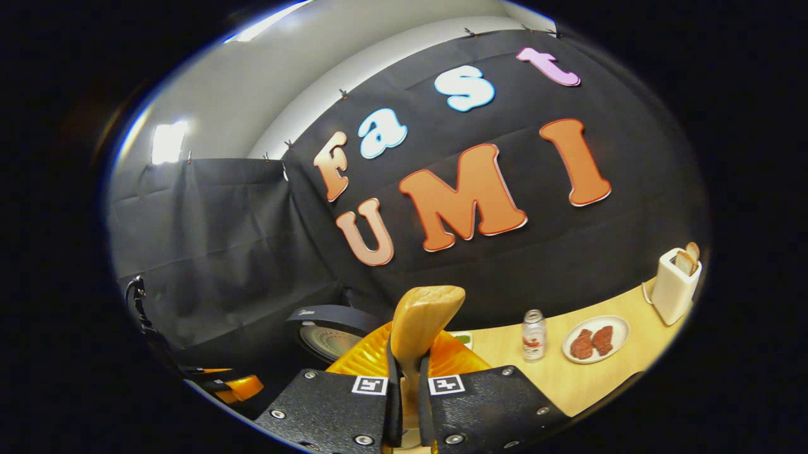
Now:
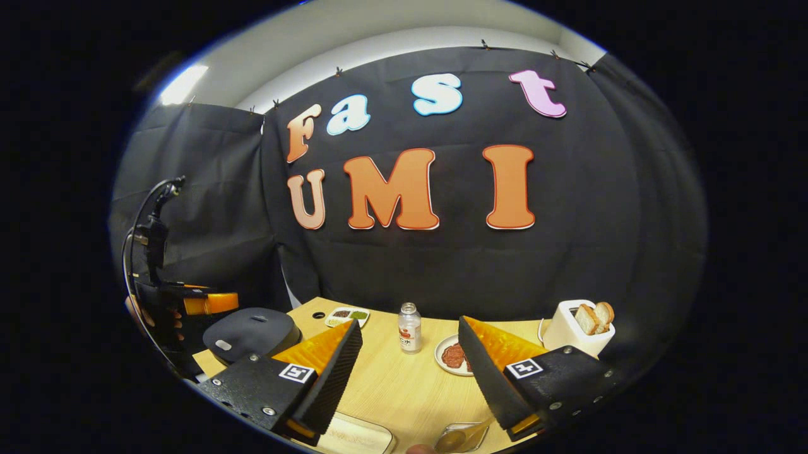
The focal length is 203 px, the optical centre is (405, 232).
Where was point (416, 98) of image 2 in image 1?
[448, 96]
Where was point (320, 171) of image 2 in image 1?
[373, 200]
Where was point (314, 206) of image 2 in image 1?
[376, 240]
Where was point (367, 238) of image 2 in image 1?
[448, 257]
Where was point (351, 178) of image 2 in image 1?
[412, 197]
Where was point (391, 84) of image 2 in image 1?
[410, 89]
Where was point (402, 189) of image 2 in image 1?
[475, 193]
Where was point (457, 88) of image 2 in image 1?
[481, 77]
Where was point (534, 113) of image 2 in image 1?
[558, 85]
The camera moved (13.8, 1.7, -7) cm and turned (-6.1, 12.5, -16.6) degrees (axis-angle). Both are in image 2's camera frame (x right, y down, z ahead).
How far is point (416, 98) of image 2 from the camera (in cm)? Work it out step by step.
Same point in image 1: (448, 96)
Lens distortion: too large to triangulate
Depth by eye ~ 59.8 cm
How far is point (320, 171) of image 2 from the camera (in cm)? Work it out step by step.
Same point in image 1: (373, 200)
Lens distortion: too large to triangulate
Depth by eye ~ 79.3 cm
